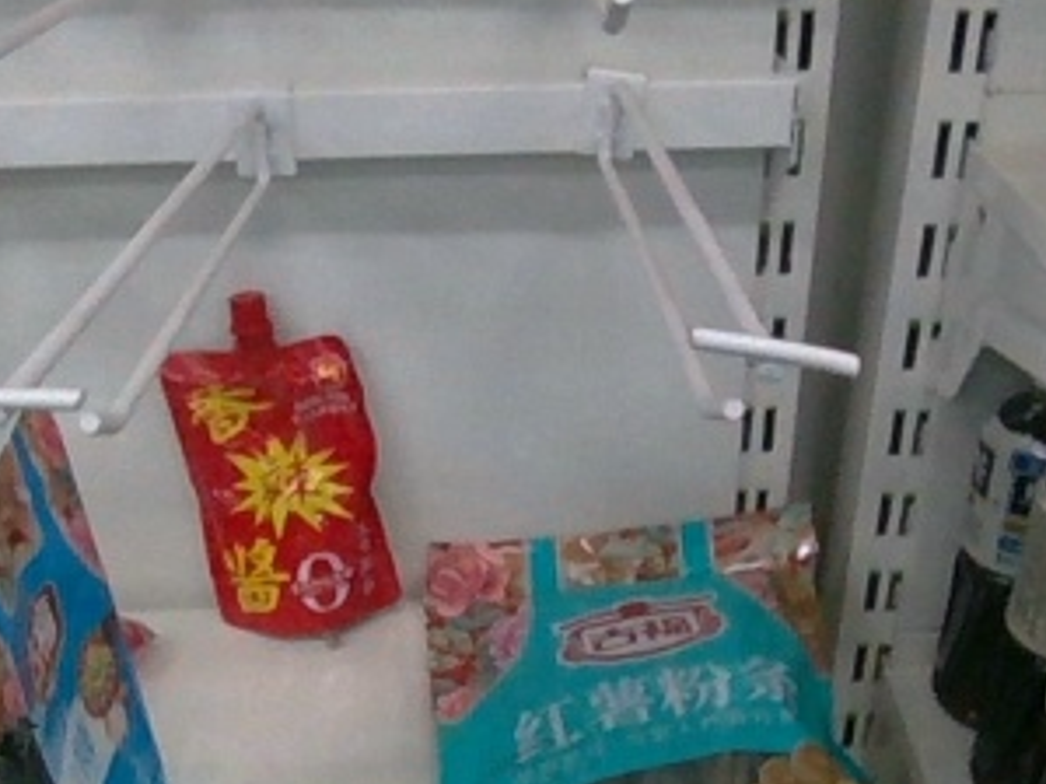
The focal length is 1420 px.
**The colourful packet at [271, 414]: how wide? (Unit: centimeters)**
9.2

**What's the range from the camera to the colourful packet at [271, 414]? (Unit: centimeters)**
68.3

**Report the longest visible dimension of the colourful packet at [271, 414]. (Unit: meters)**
0.175

